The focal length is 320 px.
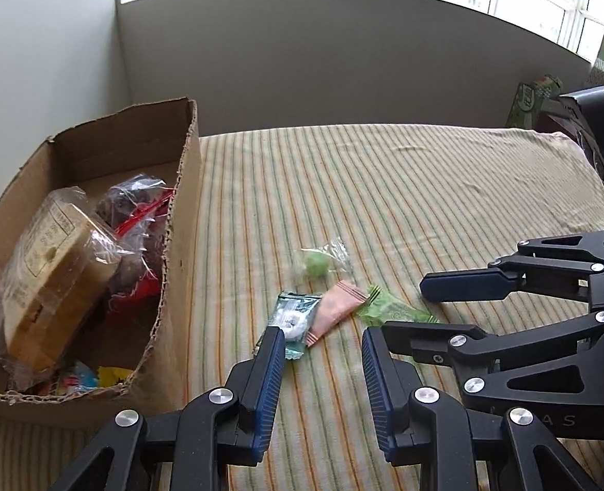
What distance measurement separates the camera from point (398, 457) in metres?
0.061

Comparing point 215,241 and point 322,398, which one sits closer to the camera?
point 322,398

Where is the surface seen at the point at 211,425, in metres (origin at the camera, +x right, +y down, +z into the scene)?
(-0.023, 0.044, 0.067)

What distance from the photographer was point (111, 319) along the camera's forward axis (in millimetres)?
152

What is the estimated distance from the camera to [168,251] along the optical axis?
0.124m

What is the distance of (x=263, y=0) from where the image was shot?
1.728 ft

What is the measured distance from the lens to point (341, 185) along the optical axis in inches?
10.37

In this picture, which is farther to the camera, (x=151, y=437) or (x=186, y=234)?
(x=186, y=234)

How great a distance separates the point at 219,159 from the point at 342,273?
0.567 feet

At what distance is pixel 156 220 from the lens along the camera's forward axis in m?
0.176

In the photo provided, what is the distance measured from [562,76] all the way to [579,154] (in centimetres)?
73.0

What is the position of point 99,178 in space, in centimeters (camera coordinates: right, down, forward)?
(-20.7, -6.9, 27.3)

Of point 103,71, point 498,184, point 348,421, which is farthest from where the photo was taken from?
point 103,71

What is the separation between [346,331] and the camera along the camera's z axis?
0.550 feet

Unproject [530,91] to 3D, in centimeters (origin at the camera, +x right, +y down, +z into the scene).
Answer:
(68.5, -48.0, 70.0)

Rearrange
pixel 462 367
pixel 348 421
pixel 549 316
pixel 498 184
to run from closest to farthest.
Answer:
pixel 462 367, pixel 348 421, pixel 549 316, pixel 498 184

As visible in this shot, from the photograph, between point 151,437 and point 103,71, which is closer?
point 151,437

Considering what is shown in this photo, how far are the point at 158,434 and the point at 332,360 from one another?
105 mm

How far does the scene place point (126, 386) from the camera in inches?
3.31

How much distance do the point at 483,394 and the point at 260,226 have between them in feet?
0.595

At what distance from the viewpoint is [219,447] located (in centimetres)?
6.7

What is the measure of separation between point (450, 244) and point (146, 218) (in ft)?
0.683
